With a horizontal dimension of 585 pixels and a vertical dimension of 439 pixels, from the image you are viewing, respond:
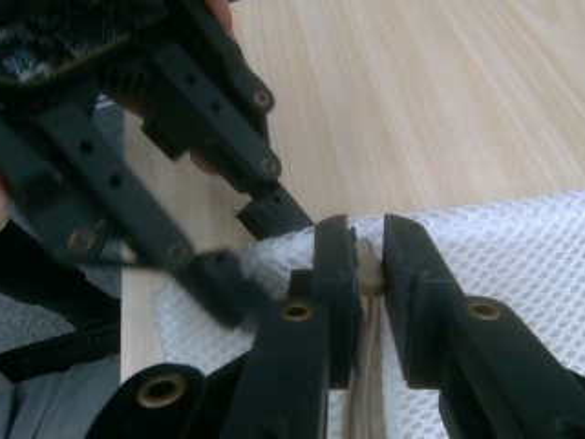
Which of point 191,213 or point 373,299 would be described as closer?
point 373,299

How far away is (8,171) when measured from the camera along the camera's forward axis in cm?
10.0

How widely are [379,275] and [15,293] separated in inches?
14.04

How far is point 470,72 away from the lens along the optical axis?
18.4cm

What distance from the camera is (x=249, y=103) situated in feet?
0.452

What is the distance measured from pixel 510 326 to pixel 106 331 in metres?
0.338

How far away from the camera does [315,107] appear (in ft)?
0.647

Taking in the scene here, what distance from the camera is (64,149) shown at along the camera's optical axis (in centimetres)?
10.6

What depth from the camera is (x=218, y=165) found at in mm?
145

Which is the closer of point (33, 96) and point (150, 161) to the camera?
point (33, 96)

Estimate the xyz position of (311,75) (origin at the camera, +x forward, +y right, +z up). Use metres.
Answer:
(0.205, 0.010, 0.074)

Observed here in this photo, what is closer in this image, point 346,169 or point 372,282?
point 372,282

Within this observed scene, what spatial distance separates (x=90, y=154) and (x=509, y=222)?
147mm

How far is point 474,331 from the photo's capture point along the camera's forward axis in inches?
2.28

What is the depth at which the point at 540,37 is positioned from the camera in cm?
18.3

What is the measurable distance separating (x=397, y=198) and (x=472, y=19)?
4.29 inches

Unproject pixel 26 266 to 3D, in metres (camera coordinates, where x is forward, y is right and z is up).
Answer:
(0.318, -0.200, -0.035)
